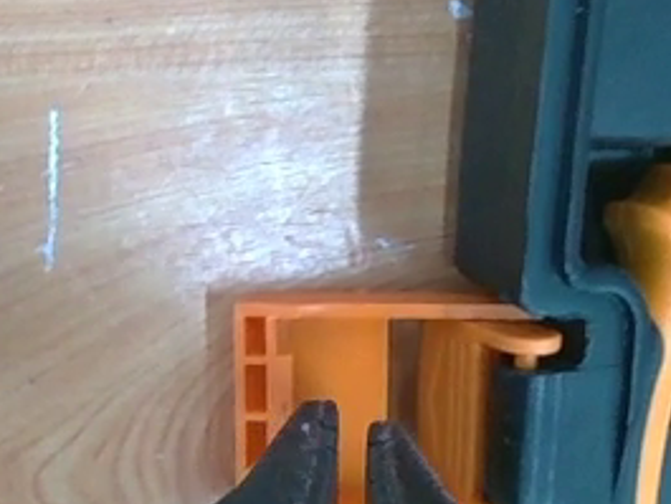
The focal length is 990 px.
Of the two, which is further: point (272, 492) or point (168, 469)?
point (168, 469)

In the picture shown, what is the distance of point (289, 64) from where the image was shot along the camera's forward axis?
0.15m

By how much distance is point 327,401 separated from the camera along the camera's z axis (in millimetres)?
151

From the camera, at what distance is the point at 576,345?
0.475 ft

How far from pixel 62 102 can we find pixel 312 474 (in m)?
0.07

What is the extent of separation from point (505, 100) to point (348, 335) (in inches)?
1.75

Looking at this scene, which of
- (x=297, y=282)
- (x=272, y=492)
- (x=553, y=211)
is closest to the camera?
(x=272, y=492)

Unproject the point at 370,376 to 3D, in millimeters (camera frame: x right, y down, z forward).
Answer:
(6, 20, 162)

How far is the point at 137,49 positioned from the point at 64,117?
0.048ft

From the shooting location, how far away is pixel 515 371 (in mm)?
143

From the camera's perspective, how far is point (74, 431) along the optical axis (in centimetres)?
15.0

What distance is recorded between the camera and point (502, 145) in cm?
14.4

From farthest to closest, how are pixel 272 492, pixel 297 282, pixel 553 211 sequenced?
1. pixel 297 282
2. pixel 553 211
3. pixel 272 492

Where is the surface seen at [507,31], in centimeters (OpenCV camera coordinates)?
(2.5, -3.2, 14.4)

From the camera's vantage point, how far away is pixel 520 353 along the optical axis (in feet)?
0.47

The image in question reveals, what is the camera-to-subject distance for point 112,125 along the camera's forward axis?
14.6cm

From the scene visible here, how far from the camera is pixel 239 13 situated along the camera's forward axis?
0.494ft

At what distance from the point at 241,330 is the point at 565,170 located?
0.175ft

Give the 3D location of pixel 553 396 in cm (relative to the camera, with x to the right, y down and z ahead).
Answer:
(3.2, 2.1, 14.3)

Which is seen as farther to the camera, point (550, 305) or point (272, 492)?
point (550, 305)

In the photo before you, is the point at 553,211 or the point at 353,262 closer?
the point at 553,211

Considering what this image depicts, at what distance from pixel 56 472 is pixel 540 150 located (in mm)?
86

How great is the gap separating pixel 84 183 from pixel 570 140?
70 mm
